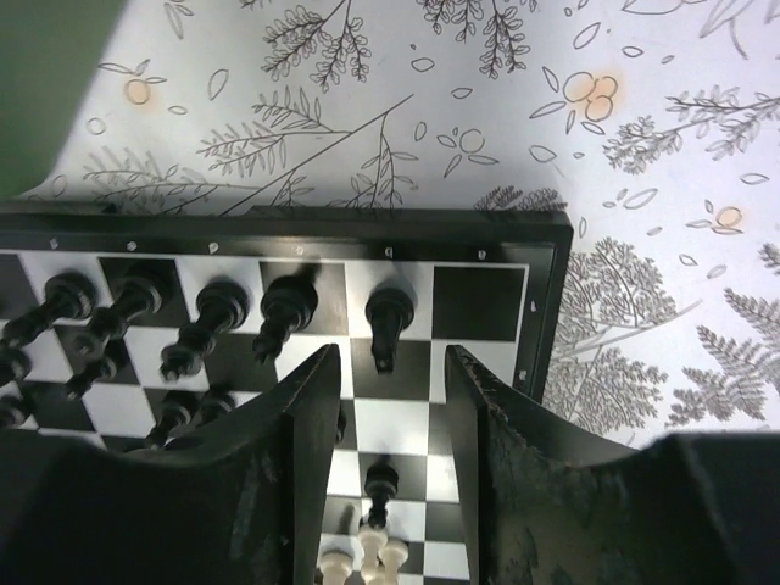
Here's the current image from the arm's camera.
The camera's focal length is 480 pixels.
How big is the sideways gap from the hand to the cream-white pawn at [334, 563], and which way? Tell me briefly.
Close to 3.1cm to the left.
How much further along its pointing direction must the tool tip go to reach the level of the small black pawn at [388, 307]? Tell me briefly.
2.3cm or so.
What's the distance to the cream-white pawn at [334, 563] from the camera position? Answer in a sentence.
I'd estimate 25.5cm.
